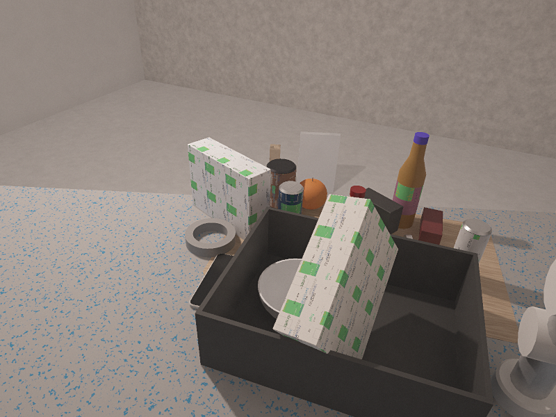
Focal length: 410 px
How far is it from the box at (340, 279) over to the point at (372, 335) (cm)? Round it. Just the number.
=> 23
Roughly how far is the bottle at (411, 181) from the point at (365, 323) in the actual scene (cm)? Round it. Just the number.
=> 40
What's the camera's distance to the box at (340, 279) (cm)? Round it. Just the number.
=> 54
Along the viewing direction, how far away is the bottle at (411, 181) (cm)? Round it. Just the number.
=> 91
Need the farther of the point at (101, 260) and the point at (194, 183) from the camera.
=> point at (194, 183)
